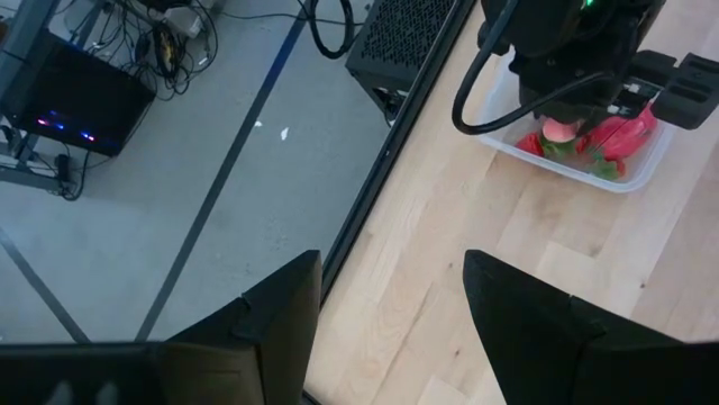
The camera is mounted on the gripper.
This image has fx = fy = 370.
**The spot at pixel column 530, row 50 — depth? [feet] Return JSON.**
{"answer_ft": 0.7}

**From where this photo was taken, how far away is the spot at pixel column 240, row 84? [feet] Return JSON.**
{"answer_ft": 6.1}

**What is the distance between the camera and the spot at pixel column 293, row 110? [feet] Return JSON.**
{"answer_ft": 5.5}

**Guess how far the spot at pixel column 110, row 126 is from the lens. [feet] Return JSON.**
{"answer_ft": 6.8}

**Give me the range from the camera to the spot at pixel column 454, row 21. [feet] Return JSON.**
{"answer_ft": 1.6}

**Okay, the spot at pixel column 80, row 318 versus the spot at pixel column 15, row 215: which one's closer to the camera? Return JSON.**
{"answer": "spot at pixel column 80, row 318"}

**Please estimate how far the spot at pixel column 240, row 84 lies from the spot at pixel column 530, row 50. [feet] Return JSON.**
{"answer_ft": 6.1}

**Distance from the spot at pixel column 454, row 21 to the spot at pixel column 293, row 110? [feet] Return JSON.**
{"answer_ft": 4.3}

